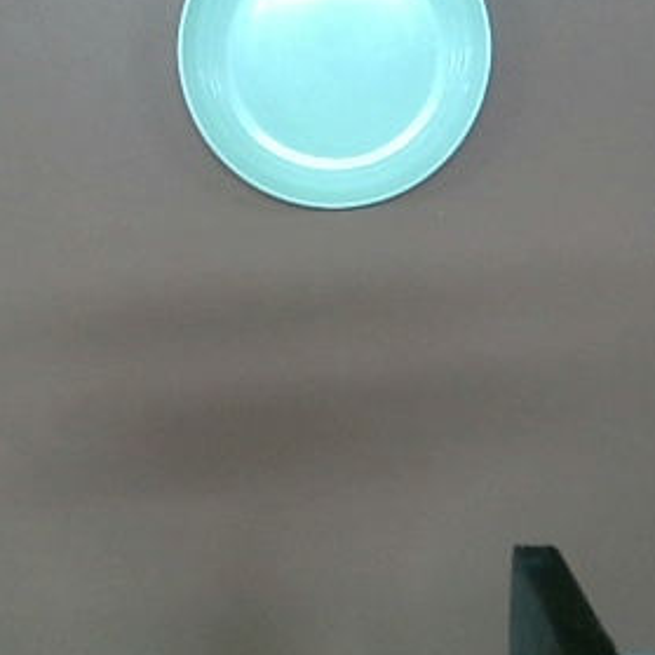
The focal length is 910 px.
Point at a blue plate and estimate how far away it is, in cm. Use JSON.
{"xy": [334, 17], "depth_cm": 59.0}
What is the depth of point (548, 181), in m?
0.616
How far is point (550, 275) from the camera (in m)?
0.627
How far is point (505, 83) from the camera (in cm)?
60.4
